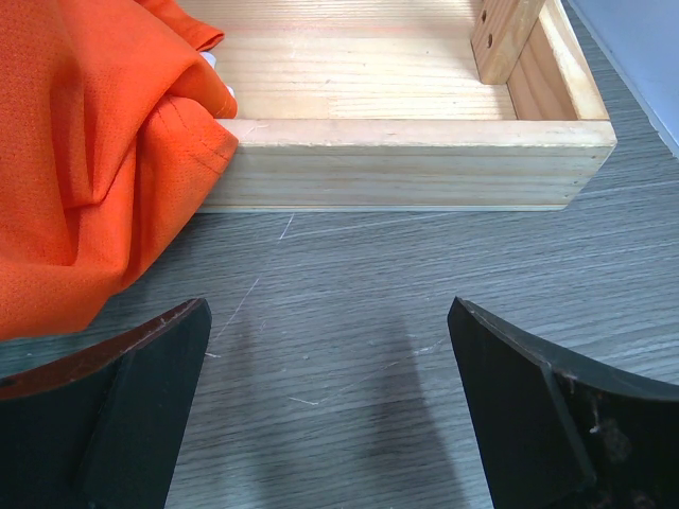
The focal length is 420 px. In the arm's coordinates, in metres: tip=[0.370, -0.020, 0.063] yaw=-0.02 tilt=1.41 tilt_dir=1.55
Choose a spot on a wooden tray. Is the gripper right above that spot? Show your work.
Wooden tray: at (324, 63)
Where the gripper would land: (327, 352)
Error right in the image ≈ -0.005 m
Error up in the image ≈ 0.193 m
Image right, in the arm's axes = (cos(yaw), sin(yaw)) = (cos(-0.02), sin(-0.02)) = (1.000, -0.020)
Image up, in the arm's axes = (-sin(yaw), cos(yaw)) = (0.020, 1.000)
Move = error right × image right + error up × image up = -0.005 × (1.000, -0.020) + 0.193 × (0.020, 1.000) = (-0.001, 0.193) m
New position = tip + move = (0.370, -0.020) + (-0.001, 0.193) = (0.369, 0.173) m
Length of the move = √((-0.001)² + 0.193²) = 0.193 m
Lined up (within 0.02 m)? 0.193 ≥ 0.02, so no
